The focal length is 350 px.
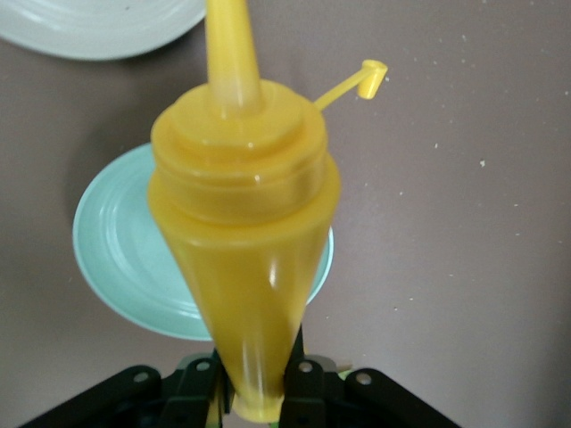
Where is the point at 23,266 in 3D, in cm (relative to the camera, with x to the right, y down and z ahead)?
(-22.8, 4.4, 29.5)

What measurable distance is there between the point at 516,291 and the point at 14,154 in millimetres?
474

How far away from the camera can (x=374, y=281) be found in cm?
34.2

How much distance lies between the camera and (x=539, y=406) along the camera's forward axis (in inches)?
20.14

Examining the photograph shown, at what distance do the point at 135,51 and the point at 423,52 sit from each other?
0.18m

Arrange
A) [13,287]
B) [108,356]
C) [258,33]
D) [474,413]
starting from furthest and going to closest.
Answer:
[474,413] > [108,356] > [13,287] > [258,33]

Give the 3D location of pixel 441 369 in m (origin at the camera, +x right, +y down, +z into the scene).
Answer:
(0.195, 0.197, 0.436)

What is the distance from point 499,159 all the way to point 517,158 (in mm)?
16

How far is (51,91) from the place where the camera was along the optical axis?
0.22m

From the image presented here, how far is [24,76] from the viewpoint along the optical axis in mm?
217

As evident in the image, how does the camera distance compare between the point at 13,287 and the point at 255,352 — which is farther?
the point at 13,287

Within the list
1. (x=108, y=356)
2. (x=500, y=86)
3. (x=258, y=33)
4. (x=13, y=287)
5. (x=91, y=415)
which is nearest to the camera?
(x=91, y=415)

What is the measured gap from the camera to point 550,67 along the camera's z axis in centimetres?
24.4

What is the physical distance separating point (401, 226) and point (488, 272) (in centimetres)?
12.1

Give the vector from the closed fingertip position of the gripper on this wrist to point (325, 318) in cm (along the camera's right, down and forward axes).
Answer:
(5.0, 4.9, 20.1)

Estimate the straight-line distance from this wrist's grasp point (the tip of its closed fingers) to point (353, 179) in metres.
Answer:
0.16

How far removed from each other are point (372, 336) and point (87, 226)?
1.005 ft

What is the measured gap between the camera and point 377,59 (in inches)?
9.11

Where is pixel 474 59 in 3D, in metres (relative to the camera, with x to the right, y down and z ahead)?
(0.129, -0.108, 0.237)

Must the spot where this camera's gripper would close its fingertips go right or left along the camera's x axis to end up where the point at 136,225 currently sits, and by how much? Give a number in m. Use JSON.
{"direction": "left", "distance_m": 0.108}

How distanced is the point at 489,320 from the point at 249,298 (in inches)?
16.21

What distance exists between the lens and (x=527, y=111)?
26.1 centimetres

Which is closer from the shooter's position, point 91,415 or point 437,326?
point 91,415

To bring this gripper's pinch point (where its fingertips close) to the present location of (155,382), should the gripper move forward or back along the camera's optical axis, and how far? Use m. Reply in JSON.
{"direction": "back", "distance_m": 0.054}

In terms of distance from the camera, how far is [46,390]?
388 mm

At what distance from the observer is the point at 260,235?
6.3 centimetres

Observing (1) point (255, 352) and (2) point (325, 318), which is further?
(2) point (325, 318)
